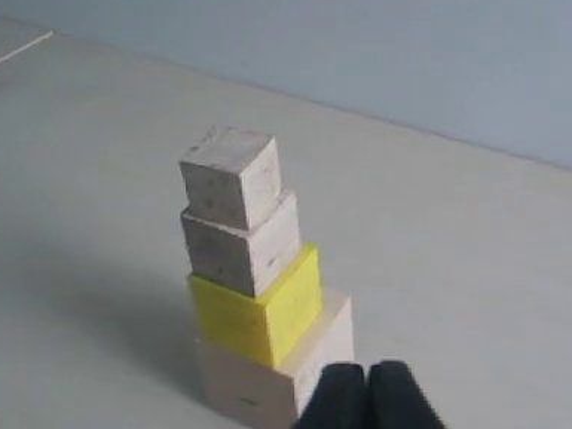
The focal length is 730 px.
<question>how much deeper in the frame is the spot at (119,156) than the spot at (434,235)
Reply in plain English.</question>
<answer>In this image, the spot at (119,156) is behind the spot at (434,235) by roughly 0.161 meters.</answer>
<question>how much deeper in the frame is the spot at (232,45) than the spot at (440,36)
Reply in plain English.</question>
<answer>In this image, the spot at (232,45) is behind the spot at (440,36) by roughly 0.185 meters.</answer>
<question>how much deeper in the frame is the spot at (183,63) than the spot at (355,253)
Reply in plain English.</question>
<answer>In this image, the spot at (183,63) is behind the spot at (355,253) by roughly 0.313 meters.</answer>
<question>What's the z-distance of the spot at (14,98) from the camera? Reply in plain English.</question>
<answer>Along the camera's viewing axis, the spot at (14,98) is 0.971 meters out.</answer>
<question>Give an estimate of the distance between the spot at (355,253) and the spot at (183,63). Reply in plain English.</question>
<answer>The estimated distance from the spot at (183,63) to the spot at (355,253) is 0.440 meters.</answer>
